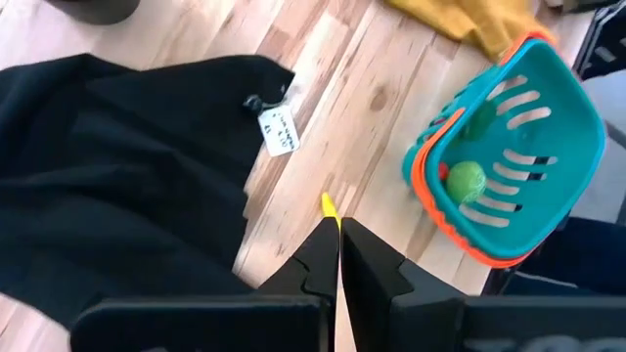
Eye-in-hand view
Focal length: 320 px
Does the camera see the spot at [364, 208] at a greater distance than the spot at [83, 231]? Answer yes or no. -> Yes.
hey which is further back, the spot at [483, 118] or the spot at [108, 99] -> spot at [483, 118]
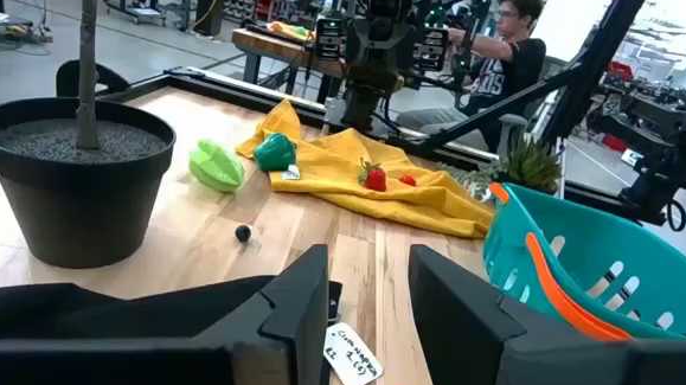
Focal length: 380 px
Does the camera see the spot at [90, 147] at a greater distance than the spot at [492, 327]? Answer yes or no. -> Yes.
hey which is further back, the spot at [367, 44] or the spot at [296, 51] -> spot at [296, 51]
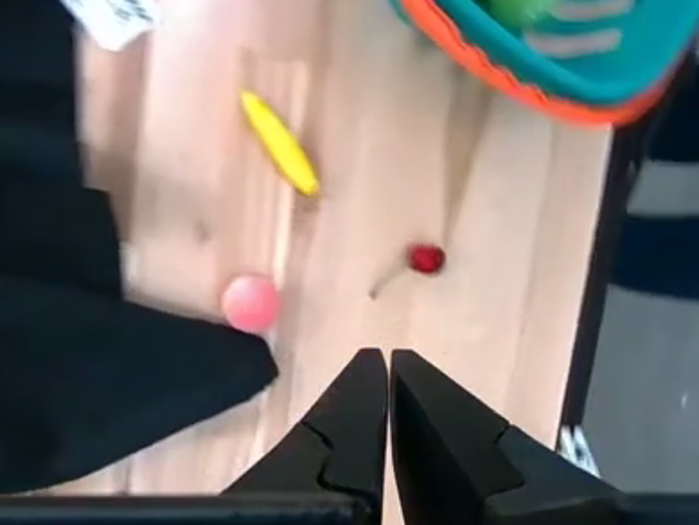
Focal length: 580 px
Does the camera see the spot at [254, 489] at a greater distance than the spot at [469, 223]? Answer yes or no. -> No.
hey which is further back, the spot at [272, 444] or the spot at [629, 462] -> spot at [629, 462]
